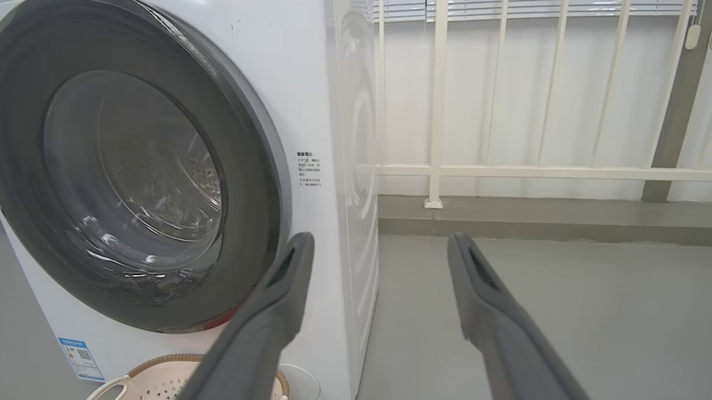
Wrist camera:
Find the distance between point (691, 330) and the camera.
778 millimeters

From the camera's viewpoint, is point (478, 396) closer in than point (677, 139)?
Yep

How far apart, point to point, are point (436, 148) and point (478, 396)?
909 millimeters

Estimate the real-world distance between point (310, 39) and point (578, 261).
1153 millimeters

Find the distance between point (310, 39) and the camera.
407 millimeters

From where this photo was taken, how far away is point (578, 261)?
1115 millimeters

